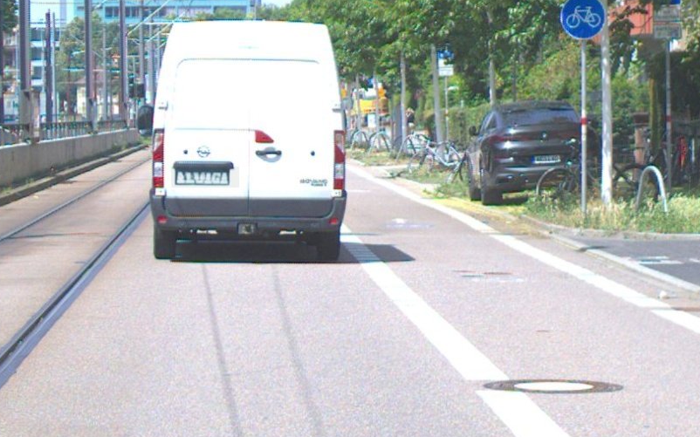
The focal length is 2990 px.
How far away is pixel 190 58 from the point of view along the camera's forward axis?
30.1 metres

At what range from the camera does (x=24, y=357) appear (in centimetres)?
1875

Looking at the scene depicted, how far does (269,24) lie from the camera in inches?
1189

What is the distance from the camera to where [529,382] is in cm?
1719

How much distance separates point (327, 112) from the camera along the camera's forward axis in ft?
99.2

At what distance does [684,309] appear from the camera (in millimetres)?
24000

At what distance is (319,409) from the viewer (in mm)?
15602

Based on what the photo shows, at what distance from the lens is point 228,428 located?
14597 millimetres
